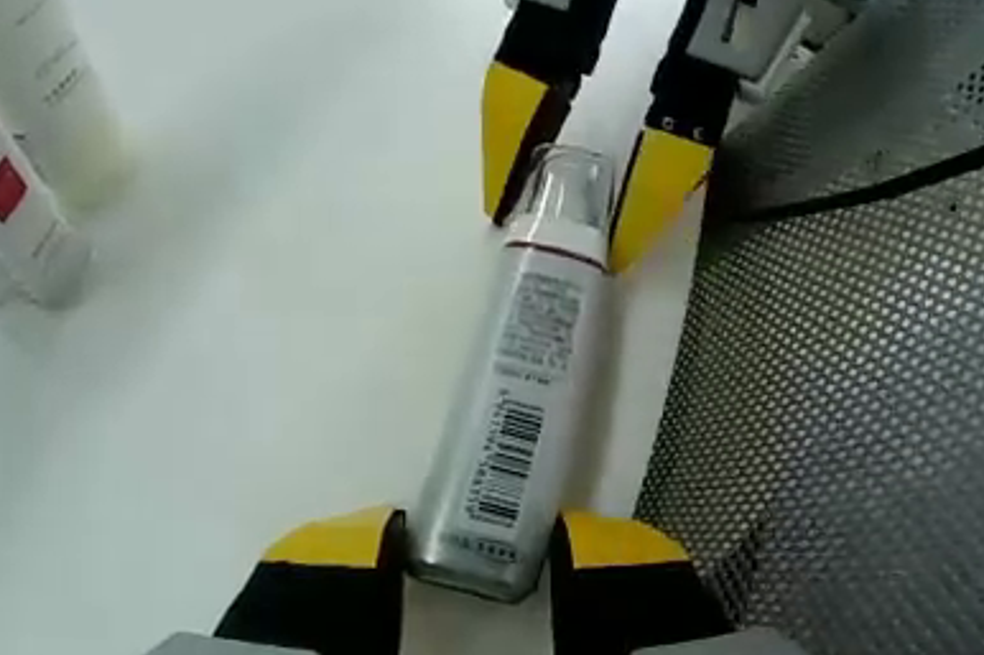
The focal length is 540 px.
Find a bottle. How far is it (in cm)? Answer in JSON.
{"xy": [498, 480], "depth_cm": 10.4}
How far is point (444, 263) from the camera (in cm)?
16.7
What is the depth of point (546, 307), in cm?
12.7
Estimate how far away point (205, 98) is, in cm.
21.8
